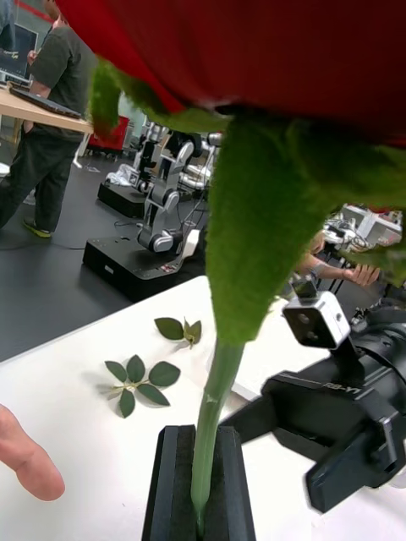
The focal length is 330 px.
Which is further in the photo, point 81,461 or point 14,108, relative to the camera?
point 14,108

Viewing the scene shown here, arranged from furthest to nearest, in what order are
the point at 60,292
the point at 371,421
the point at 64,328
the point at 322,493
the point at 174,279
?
the point at 174,279 > the point at 60,292 > the point at 64,328 > the point at 371,421 > the point at 322,493

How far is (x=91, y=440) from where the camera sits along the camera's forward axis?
1.416 ft

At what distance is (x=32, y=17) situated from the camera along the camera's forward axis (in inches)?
135.32

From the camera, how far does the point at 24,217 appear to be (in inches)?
105.59

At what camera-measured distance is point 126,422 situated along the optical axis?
47.5cm

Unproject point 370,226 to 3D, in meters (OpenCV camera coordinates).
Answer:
(2.422, -0.628, 4.710)

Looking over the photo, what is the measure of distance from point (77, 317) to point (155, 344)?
53.63 inches

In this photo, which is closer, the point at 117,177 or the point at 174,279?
the point at 174,279

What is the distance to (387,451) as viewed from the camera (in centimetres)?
21.3

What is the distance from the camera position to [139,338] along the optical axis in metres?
0.656

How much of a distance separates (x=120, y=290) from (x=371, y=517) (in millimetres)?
1945

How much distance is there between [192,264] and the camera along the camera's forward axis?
1.466m

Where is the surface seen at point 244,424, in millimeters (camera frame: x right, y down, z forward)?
(36, 131, 281)

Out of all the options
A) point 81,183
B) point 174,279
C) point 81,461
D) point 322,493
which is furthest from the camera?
point 81,183

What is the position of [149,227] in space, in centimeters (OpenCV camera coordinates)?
(-37.0, -30.8, 237.7)

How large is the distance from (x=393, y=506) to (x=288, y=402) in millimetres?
392

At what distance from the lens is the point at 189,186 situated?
4893 mm

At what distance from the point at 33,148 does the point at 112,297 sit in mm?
1006

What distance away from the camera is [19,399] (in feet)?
1.470

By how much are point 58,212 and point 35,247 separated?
313 millimetres

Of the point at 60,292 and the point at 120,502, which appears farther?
the point at 60,292

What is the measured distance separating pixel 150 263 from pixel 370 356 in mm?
2136
